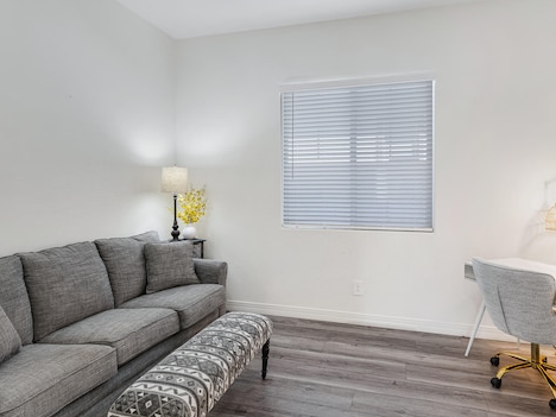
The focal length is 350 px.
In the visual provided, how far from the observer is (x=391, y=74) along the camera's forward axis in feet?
10.6

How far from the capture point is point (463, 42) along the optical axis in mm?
3008

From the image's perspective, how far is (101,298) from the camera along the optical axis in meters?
2.60

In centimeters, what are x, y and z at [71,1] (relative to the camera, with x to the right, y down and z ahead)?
(-161, -163, 281)

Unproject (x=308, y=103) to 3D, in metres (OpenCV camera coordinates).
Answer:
(0.32, -1.09, 3.60)

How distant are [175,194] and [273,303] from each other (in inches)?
60.4

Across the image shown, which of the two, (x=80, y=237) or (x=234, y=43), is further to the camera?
(x=234, y=43)

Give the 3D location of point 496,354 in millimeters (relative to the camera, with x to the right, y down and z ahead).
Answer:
(1724, 1150, 2696)

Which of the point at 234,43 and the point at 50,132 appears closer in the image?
the point at 50,132

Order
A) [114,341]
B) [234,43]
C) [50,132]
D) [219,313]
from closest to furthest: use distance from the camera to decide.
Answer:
[114,341] < [50,132] < [219,313] < [234,43]

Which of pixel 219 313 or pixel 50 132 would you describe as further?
pixel 219 313

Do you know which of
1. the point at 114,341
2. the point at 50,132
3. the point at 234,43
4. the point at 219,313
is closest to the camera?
the point at 114,341

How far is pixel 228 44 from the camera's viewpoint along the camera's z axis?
3796 millimetres

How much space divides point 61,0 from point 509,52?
3681mm

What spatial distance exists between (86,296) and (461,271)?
3040 millimetres

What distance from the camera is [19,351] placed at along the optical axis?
1.97m

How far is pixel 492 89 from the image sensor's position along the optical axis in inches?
116

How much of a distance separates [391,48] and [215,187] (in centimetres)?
229

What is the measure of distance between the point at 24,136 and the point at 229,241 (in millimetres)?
2038

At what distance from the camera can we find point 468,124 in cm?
303

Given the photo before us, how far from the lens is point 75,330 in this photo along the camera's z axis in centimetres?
224

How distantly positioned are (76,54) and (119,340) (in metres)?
2.24

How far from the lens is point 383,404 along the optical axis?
2159 millimetres
